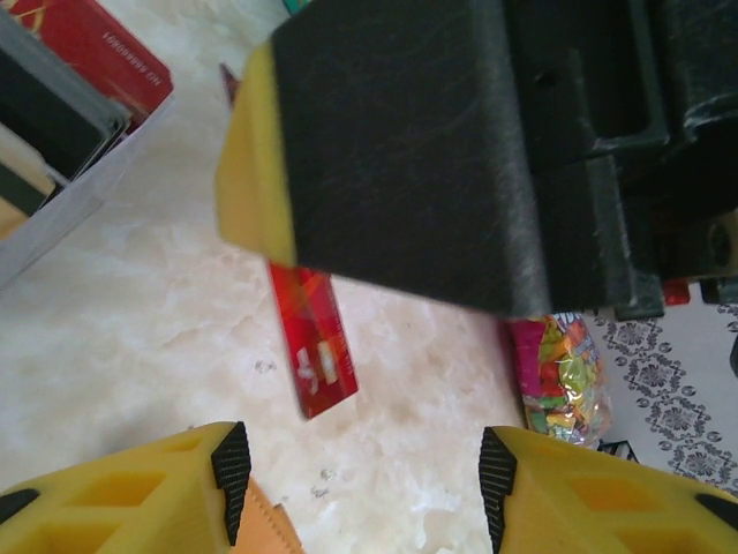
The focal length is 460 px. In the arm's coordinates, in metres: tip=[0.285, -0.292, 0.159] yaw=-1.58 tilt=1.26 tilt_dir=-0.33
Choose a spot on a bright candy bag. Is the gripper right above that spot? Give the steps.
Bright candy bag: at (559, 364)
Where the gripper would land: (102, 530)
Gap right in the picture ~ 0.316 m
Gap up in the picture ~ 0.165 m
Picture right, in the arm's axes = (cos(yaw), sin(yaw)) = (cos(-1.58), sin(-1.58)) = (-0.009, -1.000)
Picture up, in the arm's axes = (-sin(yaw), cos(yaw)) = (1.000, -0.009)
Move = gap right * picture right + gap up * picture up = 0.316 * (-0.009, -1.000) + 0.165 * (1.000, -0.009) = (0.162, -0.317) m
New position = tip + move = (0.285, -0.292) + (0.162, -0.317) = (0.447, -0.609) m
Length of the move = sqrt(0.162**2 + (-0.317)**2) = 0.356 m
Lined up (within 0.02 m)? 0.356 >= 0.02, so no
